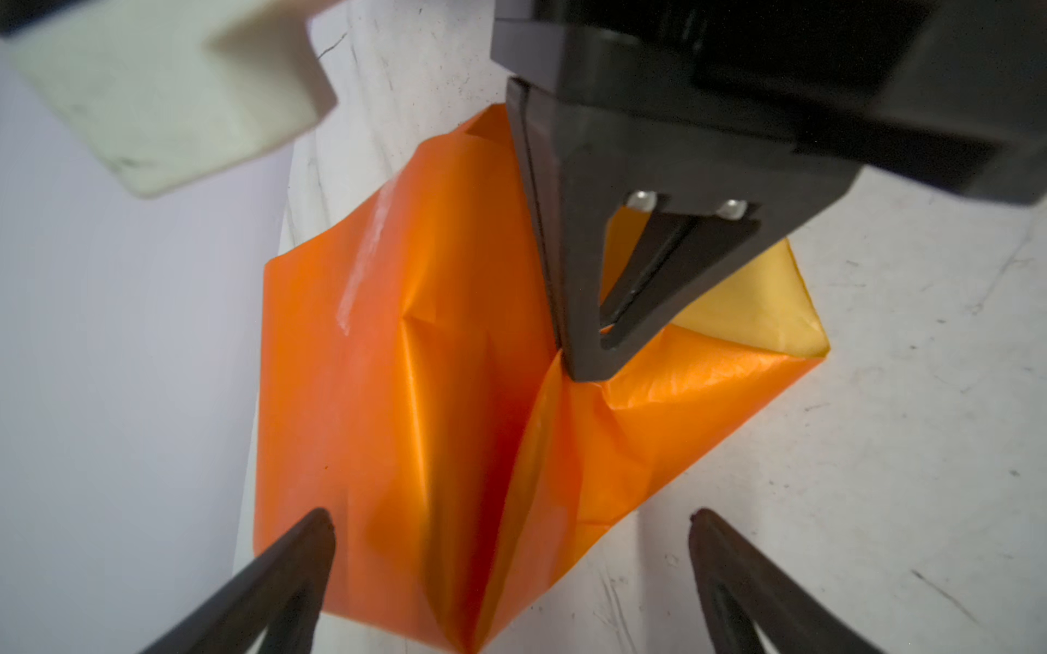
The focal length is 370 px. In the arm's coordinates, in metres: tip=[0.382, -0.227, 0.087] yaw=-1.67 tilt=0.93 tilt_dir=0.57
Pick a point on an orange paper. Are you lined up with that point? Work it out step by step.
Orange paper: pixel (474, 466)
Where the gripper would land, going straight down: (515, 532)
Gap right in the picture: about -0.008 m
Gap up in the picture: about 0.015 m
Picture right, in the arm's axes = (cos(yaw), sin(yaw)) = (cos(-1.67), sin(-1.67)) = (-0.099, -0.995)
Picture up, in the arm's axes = (-sin(yaw), cos(yaw)) = (0.995, -0.099)
Move = gap right * picture right + gap up * picture up = -0.008 * (-0.099, -0.995) + 0.015 * (0.995, -0.099) = (0.016, 0.006) m
New position = tip + move = (0.382, -0.227) + (0.016, 0.006) = (0.398, -0.221) m
Length of the move = sqrt(0.016^2 + 0.006^2) = 0.017 m
Lined up (within 0.02 m)? 0.017 < 0.02, so yes
